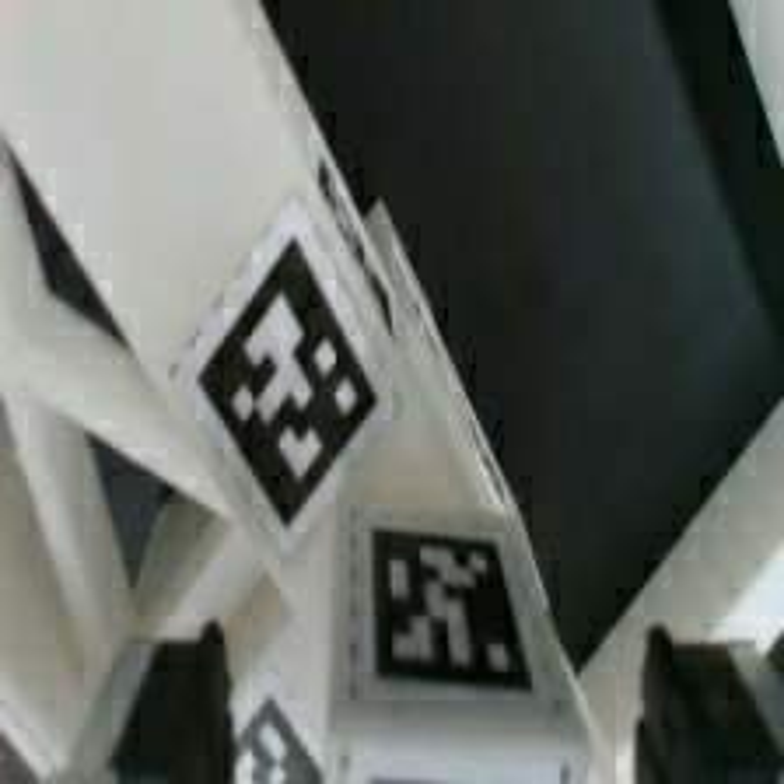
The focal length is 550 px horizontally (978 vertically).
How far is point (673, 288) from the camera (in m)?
0.199
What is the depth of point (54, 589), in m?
0.105
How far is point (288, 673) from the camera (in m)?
0.102
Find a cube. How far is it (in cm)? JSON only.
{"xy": [449, 666], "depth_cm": 6.4}
